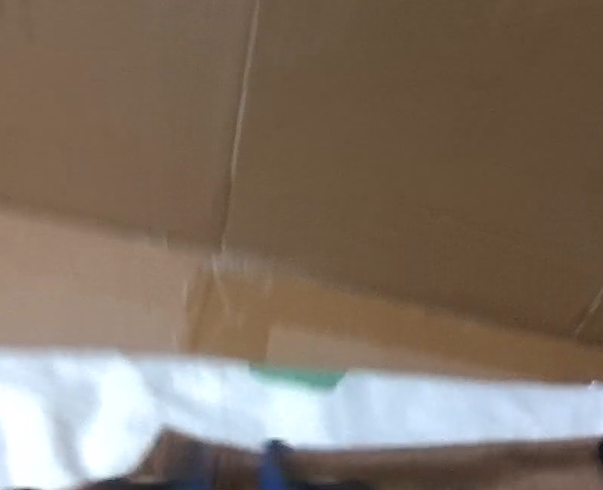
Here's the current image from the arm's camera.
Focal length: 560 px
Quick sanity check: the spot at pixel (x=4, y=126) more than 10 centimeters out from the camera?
yes
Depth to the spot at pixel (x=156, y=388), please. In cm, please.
21.5 centimeters
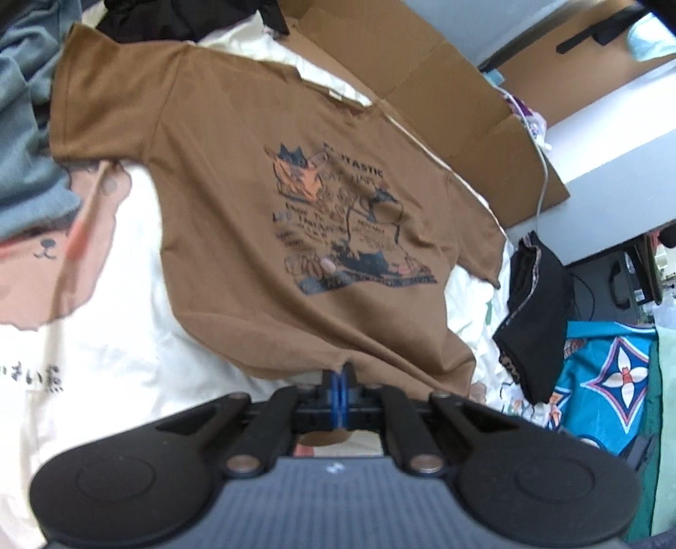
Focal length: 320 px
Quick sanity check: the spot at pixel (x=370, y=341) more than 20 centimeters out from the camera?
yes
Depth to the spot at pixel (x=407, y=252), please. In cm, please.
43.7 centimeters
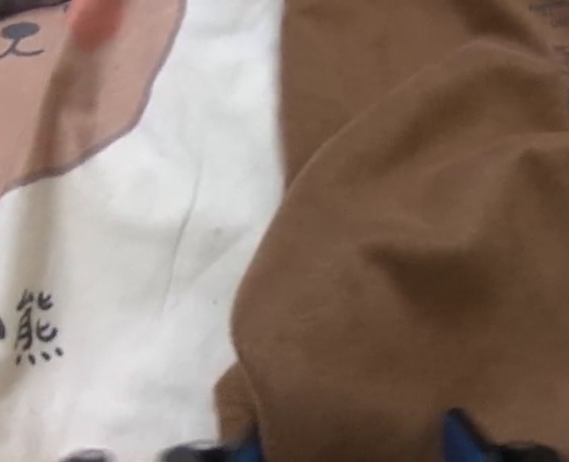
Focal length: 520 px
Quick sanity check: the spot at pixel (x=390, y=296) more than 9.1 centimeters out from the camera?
yes
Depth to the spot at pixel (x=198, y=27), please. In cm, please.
20.5 centimeters
